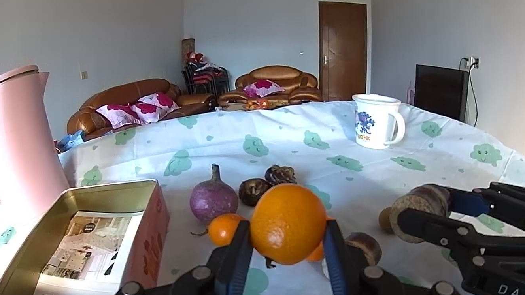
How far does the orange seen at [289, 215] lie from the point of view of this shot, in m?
The camera is 0.102 metres from the orange seen at [289, 215].
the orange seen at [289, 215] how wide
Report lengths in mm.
Around 34 millimetres, I'd say.
